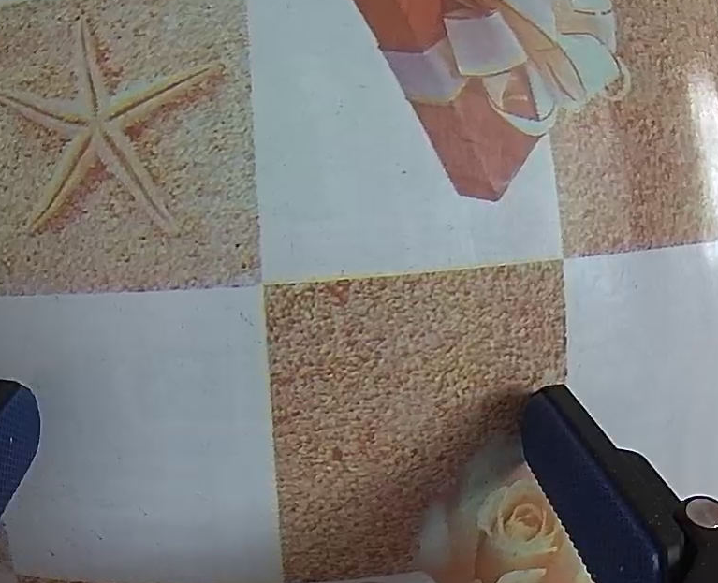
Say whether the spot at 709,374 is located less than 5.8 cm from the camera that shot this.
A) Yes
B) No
B

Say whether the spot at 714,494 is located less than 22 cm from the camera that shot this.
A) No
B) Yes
B

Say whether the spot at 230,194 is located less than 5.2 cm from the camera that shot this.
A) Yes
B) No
B

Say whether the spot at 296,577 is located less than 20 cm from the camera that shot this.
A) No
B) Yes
B

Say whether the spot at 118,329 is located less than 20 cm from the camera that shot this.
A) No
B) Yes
B

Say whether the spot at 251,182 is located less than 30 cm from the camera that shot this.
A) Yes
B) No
A

